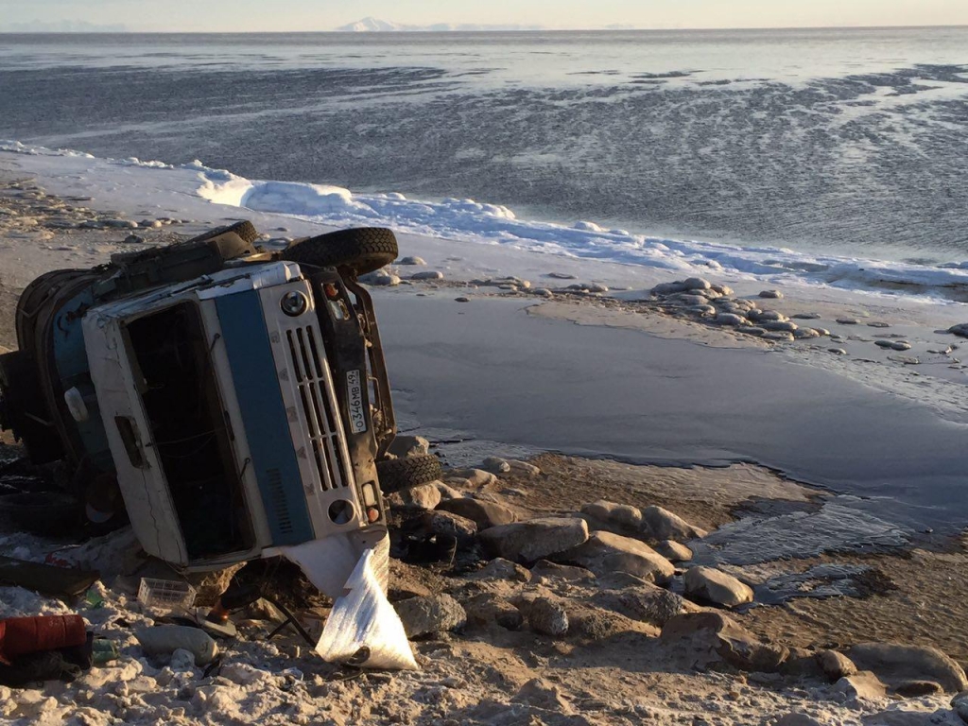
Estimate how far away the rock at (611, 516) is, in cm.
663.7
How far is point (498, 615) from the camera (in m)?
5.207
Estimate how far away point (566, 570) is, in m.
5.852
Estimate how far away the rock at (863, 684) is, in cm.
464.8
